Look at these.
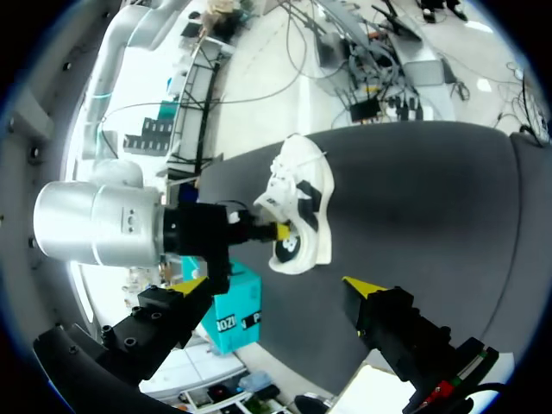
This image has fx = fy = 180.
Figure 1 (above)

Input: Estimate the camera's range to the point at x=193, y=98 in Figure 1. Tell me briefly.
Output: Estimated at 2.65 m.
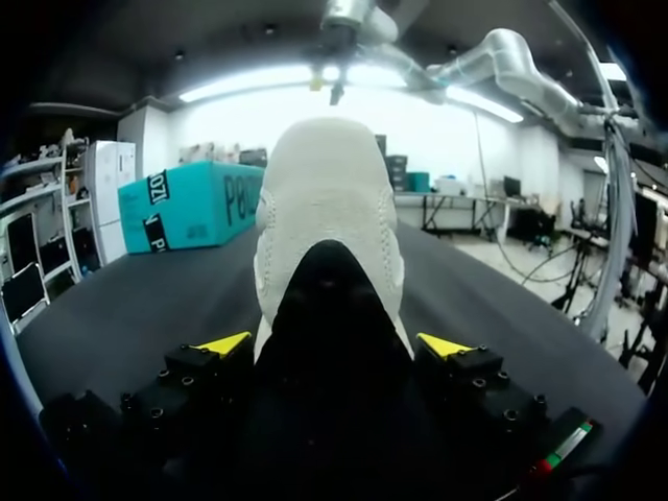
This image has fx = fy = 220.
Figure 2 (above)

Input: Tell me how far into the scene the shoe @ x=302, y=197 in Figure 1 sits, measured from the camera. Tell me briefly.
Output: About 0.33 m.
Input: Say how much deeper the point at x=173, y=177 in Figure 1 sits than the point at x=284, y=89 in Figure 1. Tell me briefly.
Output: Looks like 0.85 m.
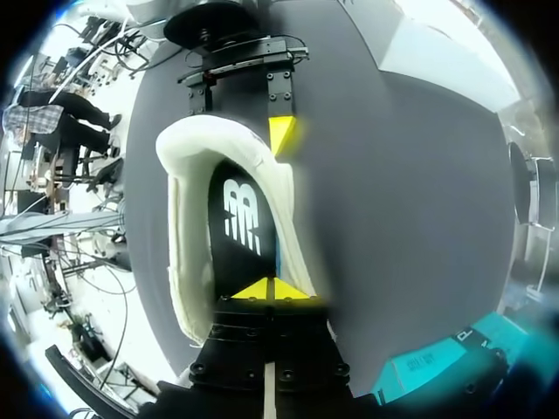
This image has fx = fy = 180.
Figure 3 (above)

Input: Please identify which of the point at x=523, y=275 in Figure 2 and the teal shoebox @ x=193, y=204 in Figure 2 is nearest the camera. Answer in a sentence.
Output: The teal shoebox @ x=193, y=204 in Figure 2 is nearer the lens.
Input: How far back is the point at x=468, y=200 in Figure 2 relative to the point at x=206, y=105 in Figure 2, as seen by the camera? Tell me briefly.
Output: By about 0.78 m.
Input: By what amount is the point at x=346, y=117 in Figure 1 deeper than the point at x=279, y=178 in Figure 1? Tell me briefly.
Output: Looks like 0.63 m.
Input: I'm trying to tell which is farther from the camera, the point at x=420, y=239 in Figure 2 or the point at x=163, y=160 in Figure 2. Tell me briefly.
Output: Farther: the point at x=163, y=160 in Figure 2
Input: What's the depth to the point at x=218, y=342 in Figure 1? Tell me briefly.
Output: 0.50 m, roughly.
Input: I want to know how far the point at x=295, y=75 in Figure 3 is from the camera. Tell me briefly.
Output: 0.17 m.
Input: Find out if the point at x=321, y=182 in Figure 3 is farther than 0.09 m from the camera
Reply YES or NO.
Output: YES
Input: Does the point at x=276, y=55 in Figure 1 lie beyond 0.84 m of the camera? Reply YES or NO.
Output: YES
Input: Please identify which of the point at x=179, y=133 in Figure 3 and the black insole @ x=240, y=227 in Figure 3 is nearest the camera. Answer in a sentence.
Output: The closer one is the point at x=179, y=133 in Figure 3.
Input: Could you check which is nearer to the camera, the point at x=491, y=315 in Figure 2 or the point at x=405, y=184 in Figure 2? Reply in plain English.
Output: The point at x=491, y=315 in Figure 2, by the look of it.
